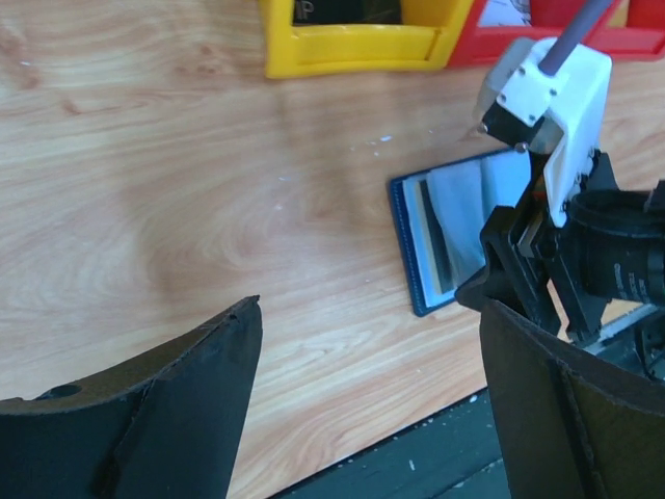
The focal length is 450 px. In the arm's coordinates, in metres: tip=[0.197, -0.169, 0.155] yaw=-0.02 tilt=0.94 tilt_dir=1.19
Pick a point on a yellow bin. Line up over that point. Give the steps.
Yellow bin: at (312, 51)
Going straight down, the gripper lands at: (266, 273)
Offset right in the picture ~ 0.014 m
Offset up in the picture ~ 0.125 m
Picture right, in the arm's axes = (cos(yaw), sin(yaw)) = (cos(-0.02), sin(-0.02)) = (1.000, -0.020)
Picture up, in the arm's axes = (-sin(yaw), cos(yaw)) = (0.020, 1.000)
Move = offset right * picture right + offset up * picture up = 0.014 * (1.000, -0.020) + 0.125 * (0.020, 1.000) = (0.017, 0.125) m
Target = tip + move = (0.197, -0.169) + (0.017, 0.125) = (0.214, -0.044) m
Distance to move = sqrt(0.017**2 + 0.125**2) = 0.126 m
Already lined up (within 0.02 m)? 0.126 >= 0.02, so no
